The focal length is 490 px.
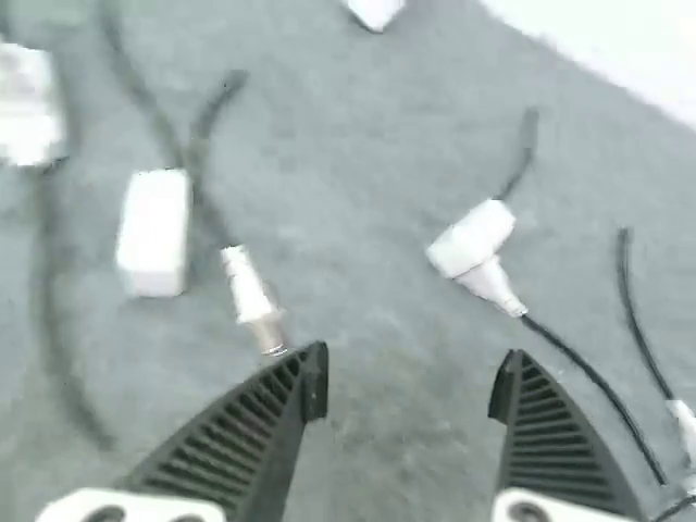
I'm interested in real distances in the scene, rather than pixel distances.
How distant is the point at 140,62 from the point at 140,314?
146mm

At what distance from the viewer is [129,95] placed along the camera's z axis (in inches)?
10.15

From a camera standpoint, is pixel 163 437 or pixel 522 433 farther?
pixel 163 437

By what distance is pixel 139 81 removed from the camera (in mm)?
264

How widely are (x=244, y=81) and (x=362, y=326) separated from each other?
16.3 centimetres

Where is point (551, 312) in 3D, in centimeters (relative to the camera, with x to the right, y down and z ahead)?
(12.2, 3.2, 30.9)

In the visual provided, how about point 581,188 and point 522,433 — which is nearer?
point 522,433

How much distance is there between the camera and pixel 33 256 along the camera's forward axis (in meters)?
0.207

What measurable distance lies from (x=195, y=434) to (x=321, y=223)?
0.625 ft

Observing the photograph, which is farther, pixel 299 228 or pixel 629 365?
pixel 629 365

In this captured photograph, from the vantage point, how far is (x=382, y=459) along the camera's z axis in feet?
0.748

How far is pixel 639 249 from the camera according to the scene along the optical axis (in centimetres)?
37.2

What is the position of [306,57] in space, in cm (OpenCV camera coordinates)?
(-3.4, -13.4, 32.2)

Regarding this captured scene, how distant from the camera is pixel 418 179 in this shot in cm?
31.3

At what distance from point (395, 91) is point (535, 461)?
0.972ft

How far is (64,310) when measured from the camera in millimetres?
203

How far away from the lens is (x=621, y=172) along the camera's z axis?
1.337 ft
